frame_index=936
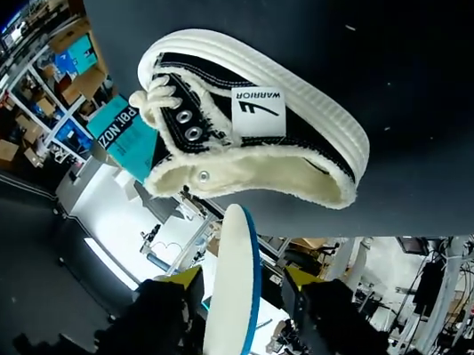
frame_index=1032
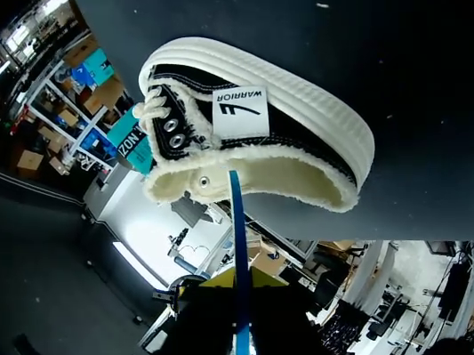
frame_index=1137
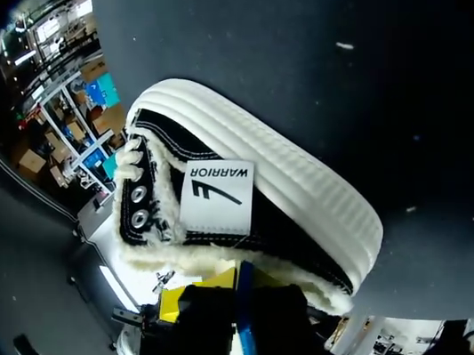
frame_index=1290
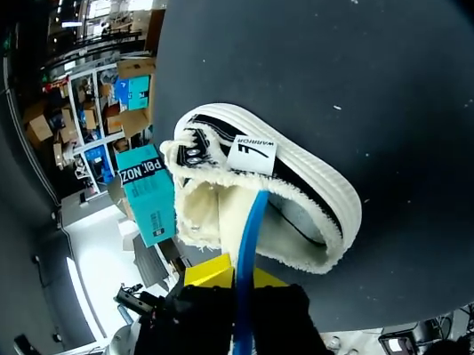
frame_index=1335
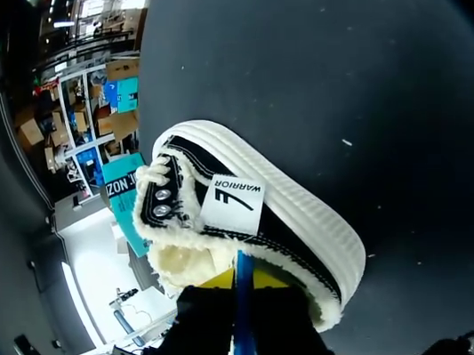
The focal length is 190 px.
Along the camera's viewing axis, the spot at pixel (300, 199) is 12 centimeters out.
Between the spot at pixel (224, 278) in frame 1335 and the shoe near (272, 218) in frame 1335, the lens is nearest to the spot at pixel (224, 278) in frame 1335.
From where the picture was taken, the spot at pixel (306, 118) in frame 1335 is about 11 centimeters away.
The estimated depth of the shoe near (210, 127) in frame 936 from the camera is 11 centimeters.
